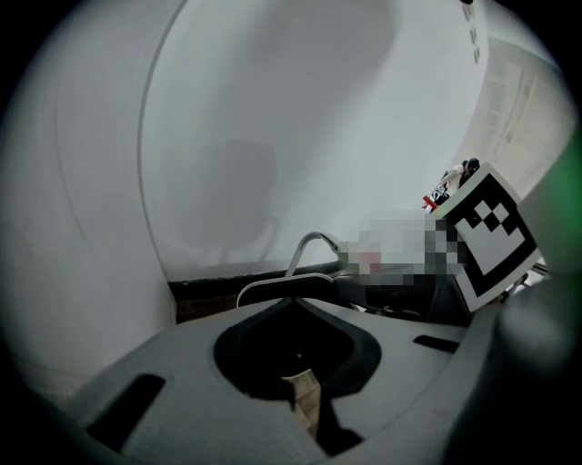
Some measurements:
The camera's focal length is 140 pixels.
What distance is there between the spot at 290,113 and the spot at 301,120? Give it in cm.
about 1.9 centimetres
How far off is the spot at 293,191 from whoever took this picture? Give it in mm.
about 241 millimetres
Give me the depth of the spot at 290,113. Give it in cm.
about 14.7 centimetres
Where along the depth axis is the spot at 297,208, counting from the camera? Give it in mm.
about 275 millimetres
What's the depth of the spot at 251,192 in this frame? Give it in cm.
about 20.9 centimetres
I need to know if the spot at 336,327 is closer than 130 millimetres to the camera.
yes
